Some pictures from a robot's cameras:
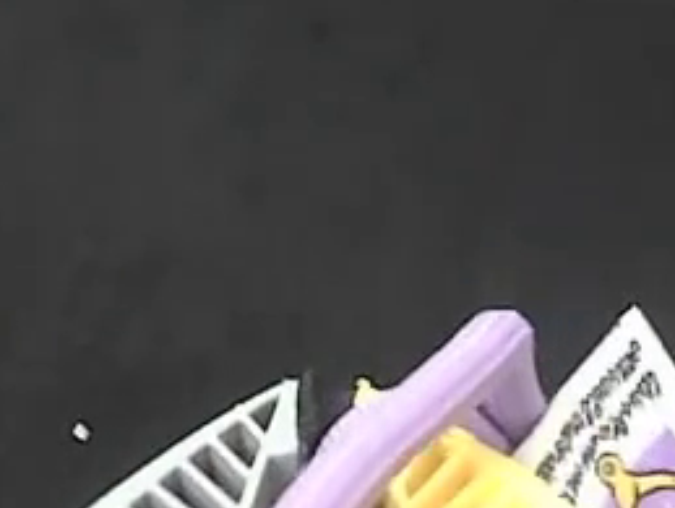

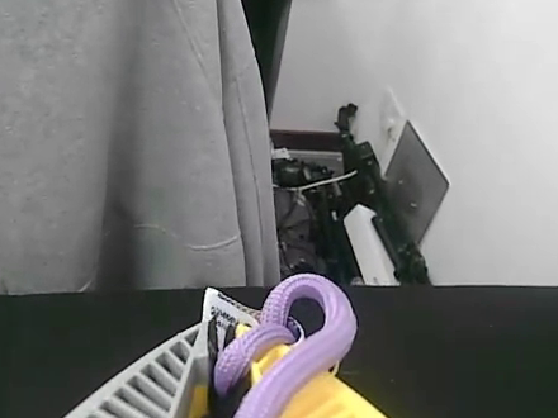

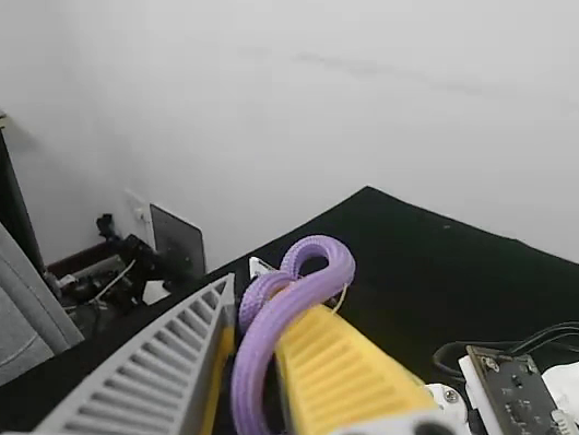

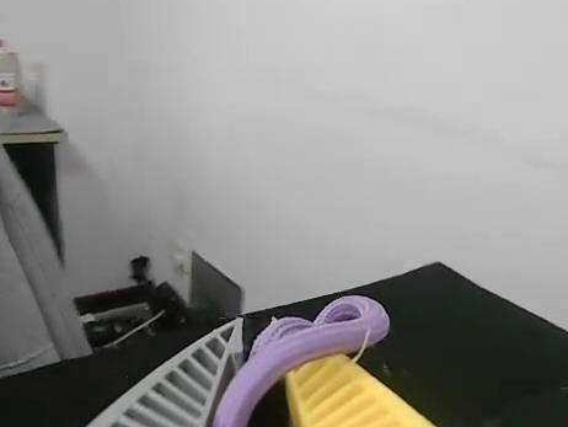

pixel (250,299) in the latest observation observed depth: 1554 millimeters
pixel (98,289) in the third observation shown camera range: 1926 millimeters
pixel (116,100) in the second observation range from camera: 541 millimeters
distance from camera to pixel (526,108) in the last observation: 794 millimeters
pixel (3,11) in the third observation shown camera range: 1653 millimeters
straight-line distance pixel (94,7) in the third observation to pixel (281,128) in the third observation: 821 millimeters
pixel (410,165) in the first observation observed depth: 418 millimeters
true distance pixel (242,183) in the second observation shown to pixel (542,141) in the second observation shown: 626 millimeters
